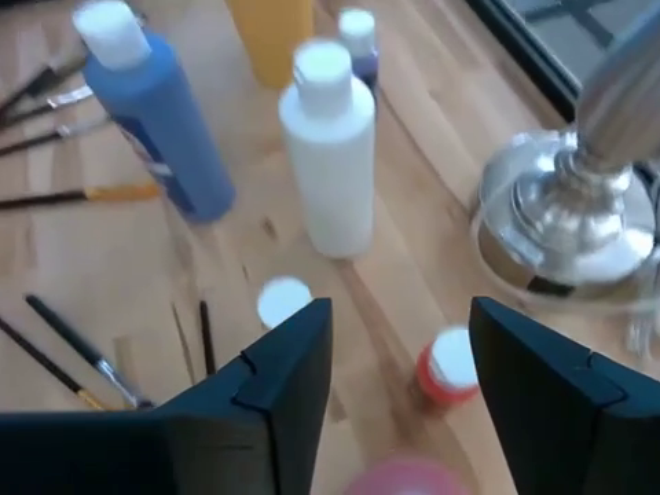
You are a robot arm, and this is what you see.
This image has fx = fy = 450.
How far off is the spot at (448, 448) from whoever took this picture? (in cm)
It's roughly 27.3 centimetres from the lens.

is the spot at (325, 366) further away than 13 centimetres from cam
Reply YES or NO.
NO

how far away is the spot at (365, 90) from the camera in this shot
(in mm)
228 millimetres or so.

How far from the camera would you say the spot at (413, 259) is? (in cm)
About 33.4 centimetres.

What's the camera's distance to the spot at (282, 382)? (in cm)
6.6 centimetres or so.

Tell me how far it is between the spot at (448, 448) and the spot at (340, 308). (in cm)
The distance is about 11.6 centimetres.

